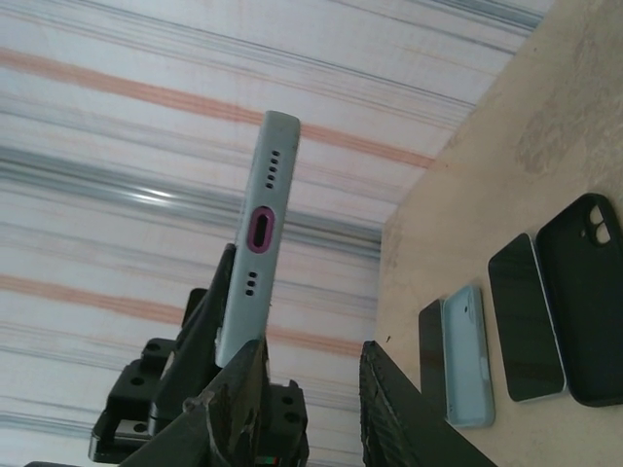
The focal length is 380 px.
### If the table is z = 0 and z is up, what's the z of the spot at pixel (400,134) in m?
0.075 metres.

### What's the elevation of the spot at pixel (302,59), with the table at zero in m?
0.255 metres.

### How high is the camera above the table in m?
0.248 metres.

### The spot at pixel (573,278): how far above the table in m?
0.000 metres.

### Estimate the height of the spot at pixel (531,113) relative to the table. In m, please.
0.000 metres.

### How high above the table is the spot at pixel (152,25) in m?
0.464 metres.

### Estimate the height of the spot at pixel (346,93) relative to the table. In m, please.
0.181 metres.

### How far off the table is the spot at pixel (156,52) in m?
0.464 metres.

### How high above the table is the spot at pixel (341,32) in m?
0.213 metres.

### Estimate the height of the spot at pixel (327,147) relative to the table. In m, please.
0.182 metres.

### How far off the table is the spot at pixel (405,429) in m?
0.220 metres.

